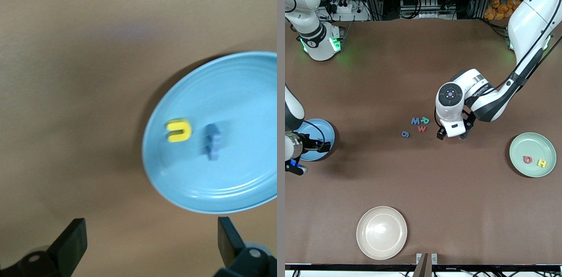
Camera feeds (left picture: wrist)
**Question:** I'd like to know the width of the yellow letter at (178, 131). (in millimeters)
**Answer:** I'd estimate 24 millimeters.

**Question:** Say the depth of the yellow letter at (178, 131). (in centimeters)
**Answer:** Close to 24.0 centimeters.

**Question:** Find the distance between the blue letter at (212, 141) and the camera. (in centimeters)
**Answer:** The depth is 24.0 centimeters.

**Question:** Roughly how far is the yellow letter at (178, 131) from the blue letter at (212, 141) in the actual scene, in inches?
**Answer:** About 1.5 inches apart.

